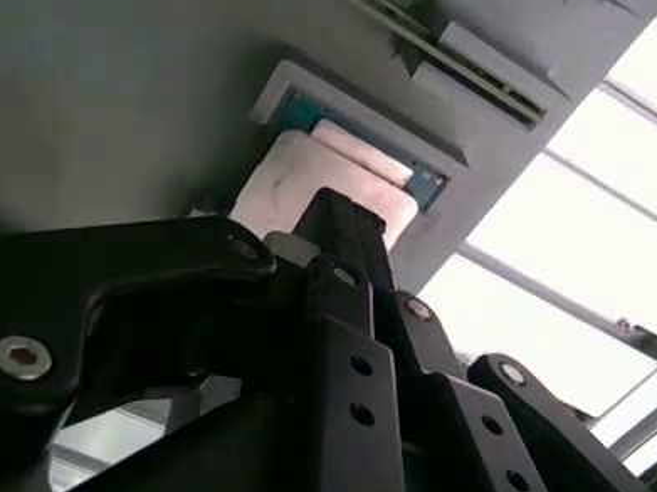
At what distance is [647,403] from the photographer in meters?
0.24

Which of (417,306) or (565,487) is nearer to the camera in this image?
(565,487)

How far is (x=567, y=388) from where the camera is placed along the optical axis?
0.793ft

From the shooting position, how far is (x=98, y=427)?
24.9 centimetres

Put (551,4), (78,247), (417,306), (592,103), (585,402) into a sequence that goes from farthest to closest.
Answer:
1. (585,402)
2. (592,103)
3. (551,4)
4. (417,306)
5. (78,247)

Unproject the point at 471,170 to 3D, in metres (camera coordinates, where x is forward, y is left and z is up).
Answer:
(0.187, -0.039, 0.021)

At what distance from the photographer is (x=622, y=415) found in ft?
0.81

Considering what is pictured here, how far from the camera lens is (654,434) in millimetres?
254

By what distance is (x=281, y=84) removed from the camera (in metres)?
0.16

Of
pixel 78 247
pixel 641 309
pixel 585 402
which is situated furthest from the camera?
pixel 585 402

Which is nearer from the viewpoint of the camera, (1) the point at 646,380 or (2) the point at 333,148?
(2) the point at 333,148

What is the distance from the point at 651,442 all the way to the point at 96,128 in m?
0.23

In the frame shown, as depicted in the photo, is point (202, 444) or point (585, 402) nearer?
point (202, 444)

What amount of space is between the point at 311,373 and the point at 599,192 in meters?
0.14

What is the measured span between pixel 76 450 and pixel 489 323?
6.55 inches

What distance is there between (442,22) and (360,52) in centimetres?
2.3

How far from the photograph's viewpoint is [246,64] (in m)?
0.17

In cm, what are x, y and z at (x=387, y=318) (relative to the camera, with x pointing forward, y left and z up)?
(12.7, -1.1, -1.4)

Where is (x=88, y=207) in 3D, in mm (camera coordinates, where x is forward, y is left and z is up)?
(192, 71, 11)

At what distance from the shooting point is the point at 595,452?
10.9 cm

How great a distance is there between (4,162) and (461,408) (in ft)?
0.49

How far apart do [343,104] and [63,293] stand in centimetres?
10.1

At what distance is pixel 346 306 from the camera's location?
116mm
